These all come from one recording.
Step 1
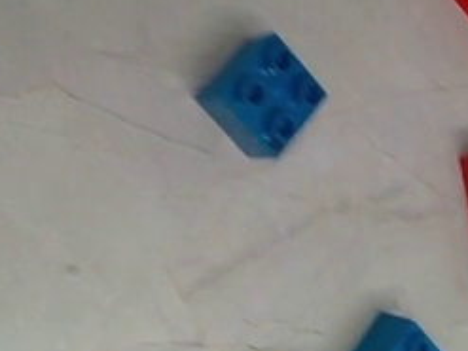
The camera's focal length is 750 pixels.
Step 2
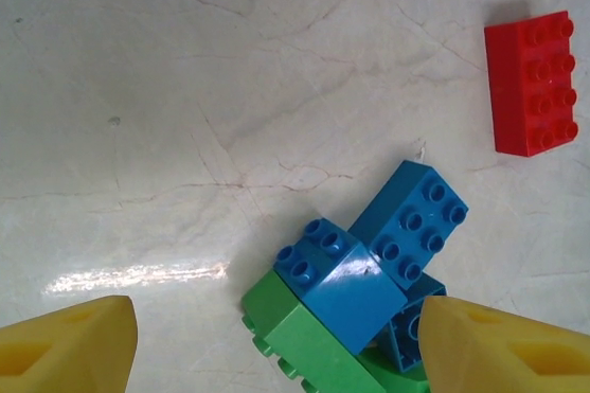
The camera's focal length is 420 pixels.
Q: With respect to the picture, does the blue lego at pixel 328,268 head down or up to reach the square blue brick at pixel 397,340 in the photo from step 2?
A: down
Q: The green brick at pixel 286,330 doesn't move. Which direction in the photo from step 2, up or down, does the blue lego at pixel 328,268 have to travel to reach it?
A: down
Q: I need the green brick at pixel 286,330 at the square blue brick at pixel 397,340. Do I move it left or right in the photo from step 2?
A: right
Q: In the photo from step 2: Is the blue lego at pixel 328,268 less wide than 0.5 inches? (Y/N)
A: N
